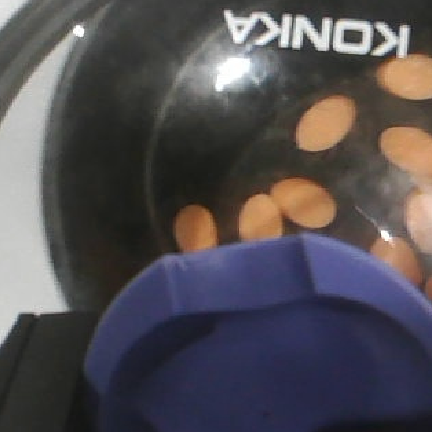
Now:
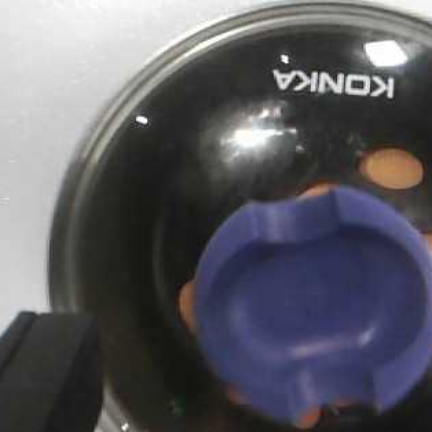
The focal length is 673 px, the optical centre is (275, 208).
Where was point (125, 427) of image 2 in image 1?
hidden
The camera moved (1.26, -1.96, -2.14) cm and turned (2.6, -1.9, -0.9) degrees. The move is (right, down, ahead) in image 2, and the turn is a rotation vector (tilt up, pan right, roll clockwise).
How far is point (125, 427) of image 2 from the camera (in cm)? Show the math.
In image 1: hidden, so can't triangulate
Estimated depth ≈ 22.0 cm
